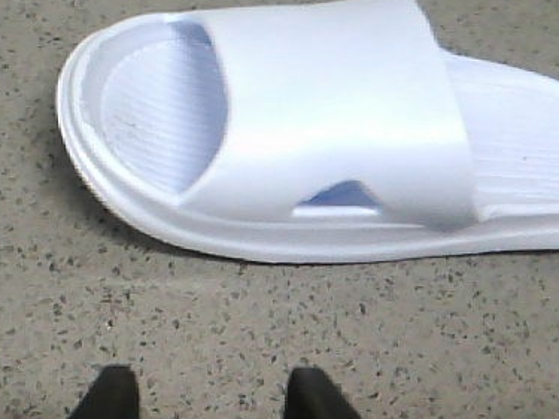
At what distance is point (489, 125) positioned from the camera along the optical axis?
0.956ft

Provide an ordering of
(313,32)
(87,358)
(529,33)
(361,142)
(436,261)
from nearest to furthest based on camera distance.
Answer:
(87,358) < (361,142) < (313,32) < (436,261) < (529,33)

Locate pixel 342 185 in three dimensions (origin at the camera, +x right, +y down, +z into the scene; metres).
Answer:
(0.020, -0.008, 0.241)

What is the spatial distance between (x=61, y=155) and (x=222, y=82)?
60 millimetres

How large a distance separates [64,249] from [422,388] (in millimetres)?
128

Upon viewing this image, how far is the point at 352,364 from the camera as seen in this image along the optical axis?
24.7 cm

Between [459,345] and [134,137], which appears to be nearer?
[134,137]

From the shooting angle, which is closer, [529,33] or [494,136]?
[494,136]

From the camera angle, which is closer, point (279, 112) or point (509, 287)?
point (279, 112)

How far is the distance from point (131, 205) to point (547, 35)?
0.284m

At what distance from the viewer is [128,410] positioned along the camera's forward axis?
0.317ft

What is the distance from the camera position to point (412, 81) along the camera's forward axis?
0.246m

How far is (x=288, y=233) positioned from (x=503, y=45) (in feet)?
0.675

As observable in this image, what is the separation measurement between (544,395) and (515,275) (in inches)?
1.92

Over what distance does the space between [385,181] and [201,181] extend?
5.9cm

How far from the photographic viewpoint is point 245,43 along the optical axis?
0.242 metres

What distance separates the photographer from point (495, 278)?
295 mm

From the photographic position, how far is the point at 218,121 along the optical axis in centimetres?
23.8

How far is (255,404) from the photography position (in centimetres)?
22.5

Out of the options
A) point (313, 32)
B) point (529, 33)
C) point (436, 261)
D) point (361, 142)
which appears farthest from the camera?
point (529, 33)

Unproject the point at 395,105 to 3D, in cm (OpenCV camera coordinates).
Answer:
(3.7, -3.3, 24.0)

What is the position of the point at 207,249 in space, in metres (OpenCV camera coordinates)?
(-0.023, 0.013, 0.235)

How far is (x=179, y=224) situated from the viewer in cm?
22.4
